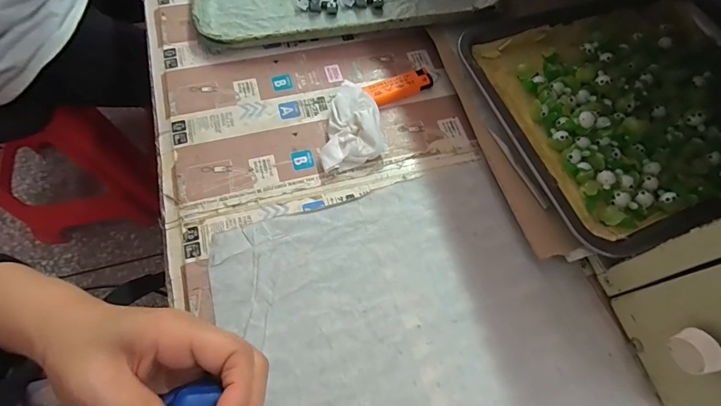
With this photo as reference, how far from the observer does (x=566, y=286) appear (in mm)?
328

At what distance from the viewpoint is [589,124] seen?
0.34 meters

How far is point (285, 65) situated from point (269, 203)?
16.3 cm

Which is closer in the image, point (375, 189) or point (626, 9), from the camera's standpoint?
point (375, 189)

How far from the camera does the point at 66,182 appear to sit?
112.0cm

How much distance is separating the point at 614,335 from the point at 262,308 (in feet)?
0.94

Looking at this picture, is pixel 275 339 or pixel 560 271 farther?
pixel 560 271

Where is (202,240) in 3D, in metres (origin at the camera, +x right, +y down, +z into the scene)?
(-0.134, 0.032, 0.327)

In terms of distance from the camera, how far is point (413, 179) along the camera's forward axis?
36.4 cm

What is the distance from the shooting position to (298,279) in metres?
0.32

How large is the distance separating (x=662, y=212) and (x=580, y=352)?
14.1cm

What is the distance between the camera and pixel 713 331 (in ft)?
0.79

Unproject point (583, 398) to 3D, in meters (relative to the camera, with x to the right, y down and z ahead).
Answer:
(0.168, 0.148, 0.291)

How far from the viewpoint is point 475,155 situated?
1.251 feet

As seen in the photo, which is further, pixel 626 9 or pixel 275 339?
pixel 626 9

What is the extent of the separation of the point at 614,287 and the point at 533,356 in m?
0.09

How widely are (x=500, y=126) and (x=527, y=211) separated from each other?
0.08 m

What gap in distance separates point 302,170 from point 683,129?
0.36 metres

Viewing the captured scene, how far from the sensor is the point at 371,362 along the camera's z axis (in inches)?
11.57

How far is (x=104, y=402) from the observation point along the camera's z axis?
173 mm

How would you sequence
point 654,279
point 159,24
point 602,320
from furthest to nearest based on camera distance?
point 159,24 > point 602,320 > point 654,279

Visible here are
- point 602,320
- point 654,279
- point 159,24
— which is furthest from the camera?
point 159,24

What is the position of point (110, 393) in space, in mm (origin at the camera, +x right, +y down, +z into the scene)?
(-114, 86, 175)
